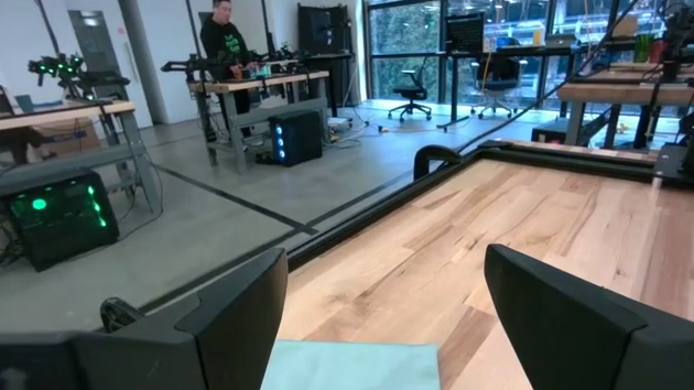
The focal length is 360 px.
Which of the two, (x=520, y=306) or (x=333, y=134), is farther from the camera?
(x=333, y=134)

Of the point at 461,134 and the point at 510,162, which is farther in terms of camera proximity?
the point at 461,134

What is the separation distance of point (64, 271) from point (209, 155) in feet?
7.286

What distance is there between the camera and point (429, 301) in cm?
37.2

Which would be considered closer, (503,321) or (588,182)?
(503,321)

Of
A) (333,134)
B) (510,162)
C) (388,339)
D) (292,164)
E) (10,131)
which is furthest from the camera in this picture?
(333,134)

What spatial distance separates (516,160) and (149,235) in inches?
94.40

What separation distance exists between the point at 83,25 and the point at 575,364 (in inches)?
234.12

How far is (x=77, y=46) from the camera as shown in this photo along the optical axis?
4.442 metres

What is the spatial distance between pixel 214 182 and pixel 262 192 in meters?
0.626

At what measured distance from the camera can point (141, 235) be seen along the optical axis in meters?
2.426

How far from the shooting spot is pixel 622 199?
0.559 metres

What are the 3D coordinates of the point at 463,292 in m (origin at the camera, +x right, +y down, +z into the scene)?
(0.125, 0.105, 0.382)

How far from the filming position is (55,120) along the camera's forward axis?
85.20 inches

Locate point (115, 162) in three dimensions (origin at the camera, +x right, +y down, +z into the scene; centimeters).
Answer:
(-163.2, -22.9, 251.4)

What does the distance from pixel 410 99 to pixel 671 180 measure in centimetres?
486.7

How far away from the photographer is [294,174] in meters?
3.344

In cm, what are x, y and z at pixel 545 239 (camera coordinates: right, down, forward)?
(26.5, 5.9, 46.9)

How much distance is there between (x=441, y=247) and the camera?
46.9 cm

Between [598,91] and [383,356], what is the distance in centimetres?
176.3

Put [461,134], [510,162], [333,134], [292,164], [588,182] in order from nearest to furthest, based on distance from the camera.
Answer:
[588,182] < [510,162] < [292,164] < [461,134] < [333,134]

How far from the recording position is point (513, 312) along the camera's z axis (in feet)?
0.291

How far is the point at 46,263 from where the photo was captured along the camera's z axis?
2141 millimetres
